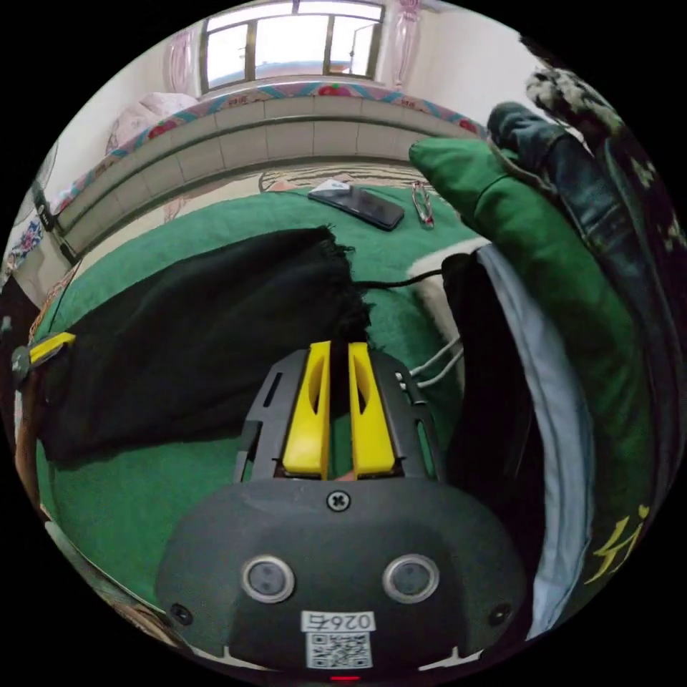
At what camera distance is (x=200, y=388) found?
17.4cm

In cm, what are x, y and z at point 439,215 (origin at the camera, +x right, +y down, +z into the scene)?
(21.7, -30.7, 37.2)

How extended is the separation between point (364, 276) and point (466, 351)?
0.172m

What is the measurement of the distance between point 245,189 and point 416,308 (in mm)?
559

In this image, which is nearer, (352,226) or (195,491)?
(195,491)

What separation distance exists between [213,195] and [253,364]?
1.928 feet

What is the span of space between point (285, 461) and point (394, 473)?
0.038 m

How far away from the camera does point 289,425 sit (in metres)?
0.073

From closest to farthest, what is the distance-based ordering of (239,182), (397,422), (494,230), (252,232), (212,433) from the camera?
(397,422) → (494,230) → (212,433) → (252,232) → (239,182)

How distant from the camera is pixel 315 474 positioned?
6.0 cm

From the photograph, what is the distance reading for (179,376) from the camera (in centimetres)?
17.4

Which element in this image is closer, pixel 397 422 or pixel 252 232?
pixel 397 422

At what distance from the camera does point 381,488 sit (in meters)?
0.047

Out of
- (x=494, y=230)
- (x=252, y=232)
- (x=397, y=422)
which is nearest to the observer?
(x=397, y=422)

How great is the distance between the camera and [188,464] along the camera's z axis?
14.9 centimetres

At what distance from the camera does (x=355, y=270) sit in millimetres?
280

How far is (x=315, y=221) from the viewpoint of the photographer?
325mm

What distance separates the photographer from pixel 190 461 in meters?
0.151

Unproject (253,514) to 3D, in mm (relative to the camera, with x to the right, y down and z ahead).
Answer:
(-24, 44, 40)

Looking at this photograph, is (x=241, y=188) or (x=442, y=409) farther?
(x=241, y=188)

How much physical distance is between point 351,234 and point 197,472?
1.288ft

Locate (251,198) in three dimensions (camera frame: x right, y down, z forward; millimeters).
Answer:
(-211, -343, 353)

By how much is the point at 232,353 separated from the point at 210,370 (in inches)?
1.18
